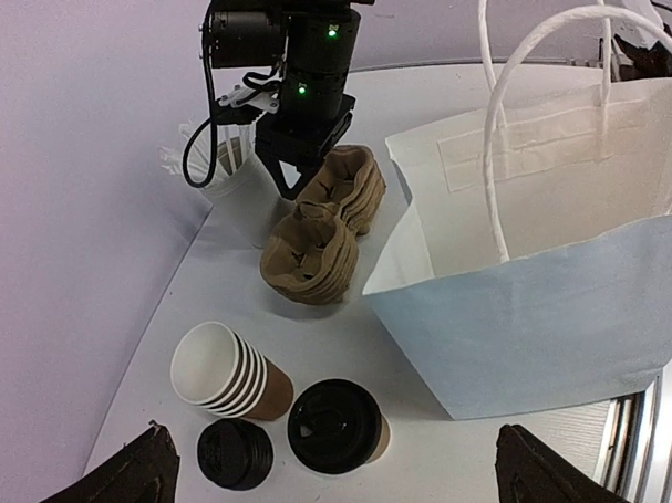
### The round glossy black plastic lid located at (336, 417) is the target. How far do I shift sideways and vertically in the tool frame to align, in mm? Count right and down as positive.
(-3, 168)

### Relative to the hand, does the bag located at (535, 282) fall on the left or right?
right

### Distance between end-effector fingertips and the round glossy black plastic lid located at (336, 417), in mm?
231

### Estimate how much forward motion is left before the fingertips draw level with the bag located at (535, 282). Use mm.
67

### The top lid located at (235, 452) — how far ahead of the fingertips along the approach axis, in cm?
19.2

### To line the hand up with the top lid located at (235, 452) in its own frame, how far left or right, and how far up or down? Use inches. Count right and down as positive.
(-4.8, 11.1)

